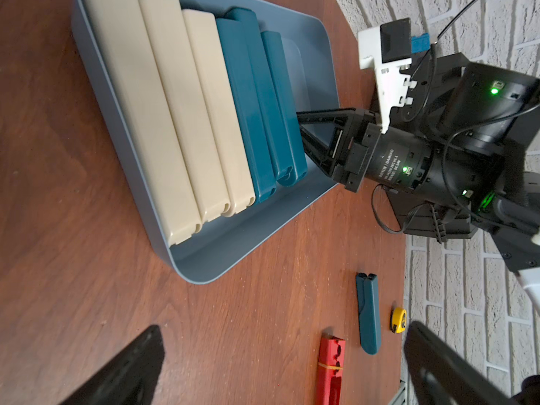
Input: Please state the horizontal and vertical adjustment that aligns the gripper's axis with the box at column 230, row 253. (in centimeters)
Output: 4.6cm to the left, then 4.3cm down
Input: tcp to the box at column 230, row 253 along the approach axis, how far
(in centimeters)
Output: about 9.2cm
